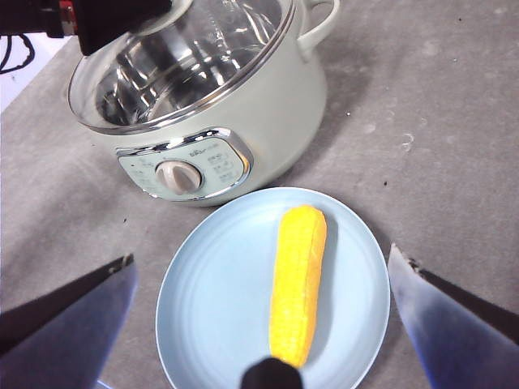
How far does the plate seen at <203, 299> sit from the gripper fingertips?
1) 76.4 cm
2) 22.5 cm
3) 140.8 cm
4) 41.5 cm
2
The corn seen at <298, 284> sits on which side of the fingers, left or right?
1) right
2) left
1
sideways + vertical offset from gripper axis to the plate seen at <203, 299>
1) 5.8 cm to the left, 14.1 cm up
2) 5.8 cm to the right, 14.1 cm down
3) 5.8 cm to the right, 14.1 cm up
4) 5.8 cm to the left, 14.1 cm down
4
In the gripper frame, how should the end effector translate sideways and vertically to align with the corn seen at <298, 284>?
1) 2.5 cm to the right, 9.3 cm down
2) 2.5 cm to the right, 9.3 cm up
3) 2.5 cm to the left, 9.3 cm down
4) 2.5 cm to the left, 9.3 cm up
1
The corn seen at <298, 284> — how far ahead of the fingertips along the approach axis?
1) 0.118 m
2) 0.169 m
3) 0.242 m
1
